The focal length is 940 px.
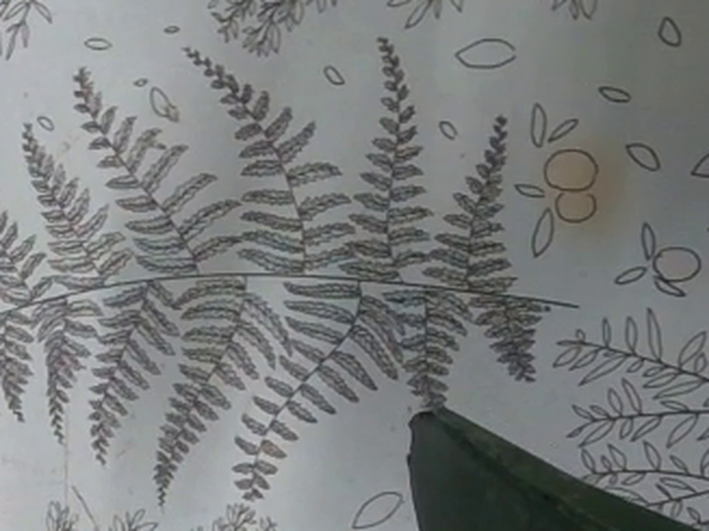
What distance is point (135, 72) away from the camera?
0.210 m

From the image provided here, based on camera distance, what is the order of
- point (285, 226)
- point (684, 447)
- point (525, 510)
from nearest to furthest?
point (525, 510) → point (684, 447) → point (285, 226)

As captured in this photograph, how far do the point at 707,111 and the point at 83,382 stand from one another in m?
0.139

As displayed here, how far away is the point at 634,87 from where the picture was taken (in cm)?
18.0

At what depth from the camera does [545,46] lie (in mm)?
184

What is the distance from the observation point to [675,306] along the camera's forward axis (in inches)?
7.05

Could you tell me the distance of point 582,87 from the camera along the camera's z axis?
18.3 cm

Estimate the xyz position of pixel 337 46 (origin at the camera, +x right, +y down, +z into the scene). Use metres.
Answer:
(-0.004, -0.044, 0.196)

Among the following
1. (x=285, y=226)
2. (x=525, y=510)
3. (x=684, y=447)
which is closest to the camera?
(x=525, y=510)

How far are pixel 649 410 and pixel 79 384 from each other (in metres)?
0.122

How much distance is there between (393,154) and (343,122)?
12 millimetres

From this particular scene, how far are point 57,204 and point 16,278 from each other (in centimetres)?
2.2

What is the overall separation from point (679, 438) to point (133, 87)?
0.131 metres

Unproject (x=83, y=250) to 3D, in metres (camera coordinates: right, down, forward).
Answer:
(-0.064, -0.004, 0.216)

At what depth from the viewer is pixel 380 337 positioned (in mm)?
195

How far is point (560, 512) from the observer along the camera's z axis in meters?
0.104

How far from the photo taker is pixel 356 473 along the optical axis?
0.197 meters

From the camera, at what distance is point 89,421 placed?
216mm

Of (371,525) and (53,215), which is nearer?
(371,525)

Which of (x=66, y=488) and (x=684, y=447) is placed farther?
(x=66, y=488)

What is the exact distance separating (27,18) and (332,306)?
103 millimetres

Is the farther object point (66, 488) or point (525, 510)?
point (66, 488)

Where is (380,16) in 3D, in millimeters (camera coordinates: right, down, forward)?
(4, -49, 193)
